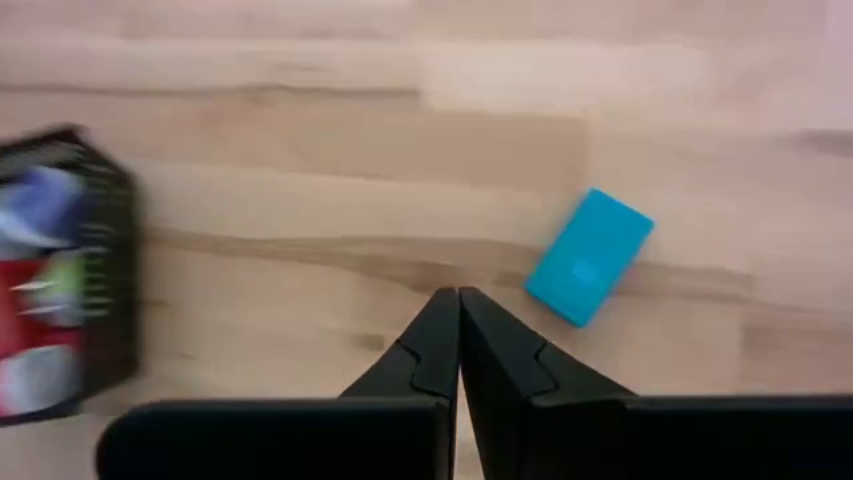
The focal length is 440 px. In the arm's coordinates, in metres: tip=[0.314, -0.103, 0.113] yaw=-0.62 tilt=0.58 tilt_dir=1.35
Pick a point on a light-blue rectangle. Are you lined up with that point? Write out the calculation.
Light-blue rectangle: at (591, 256)
Where the gripper would land: (504, 313)
Gap right in the image ≈ 0.044 m
Gap up in the image ≈ 0.028 m
Image right, in the arm's axes = (cos(yaw), sin(yaw)) = (cos(-0.62), sin(-0.62)) = (0.814, -0.581)
Image up, in the arm's axes = (-sin(yaw), cos(yaw)) = (0.581, 0.814)
Move = gap right × image right + gap up × image up = 0.044 × (0.814, -0.581) + 0.028 × (0.581, 0.814) = (0.052, -0.003) m
Goal = tip + move = (0.314, -0.103) + (0.052, -0.003) = (0.366, -0.106) m
Length of the move = √(0.052² + (-0.003)²) = 0.052 m
Lined up (within 0.02 m)? 0.052 ≥ 0.02, so no
